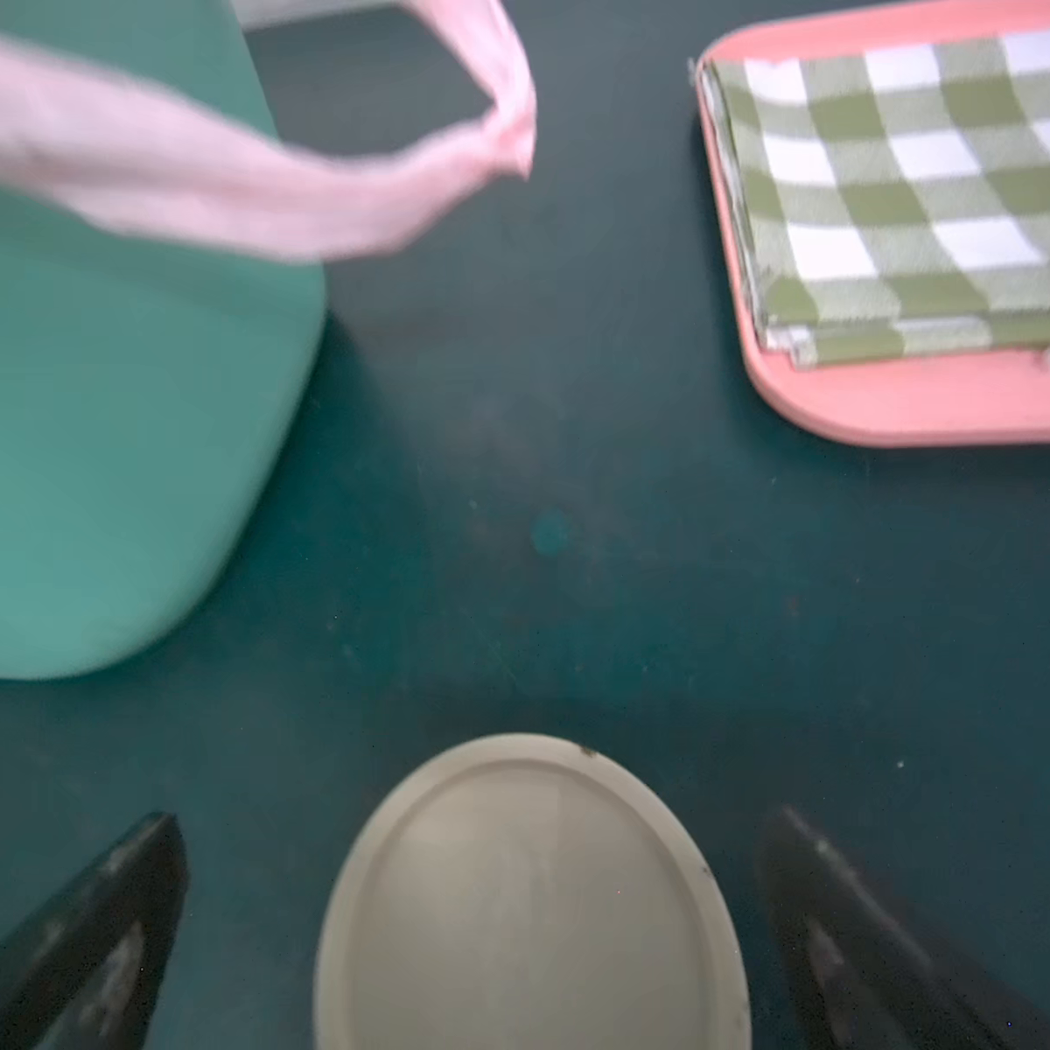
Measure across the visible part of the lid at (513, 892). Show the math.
Actual size ≈ 7.4 cm
Edge pixels: (333, 892), (719, 892)
Size in the image = 719 - 333 = 386 px
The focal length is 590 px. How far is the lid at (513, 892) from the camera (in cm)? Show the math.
Depth = focal length · actual size / size in the image = 590 · 7.4 / 386 = 11.3 cm
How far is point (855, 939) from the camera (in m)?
0.074
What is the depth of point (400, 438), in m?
0.201
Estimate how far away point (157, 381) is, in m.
0.144
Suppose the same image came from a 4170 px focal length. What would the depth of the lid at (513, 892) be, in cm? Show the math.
Depth = focal length · actual size / size in the image = 4170 · 7.4 / 386 = 79.9 cm
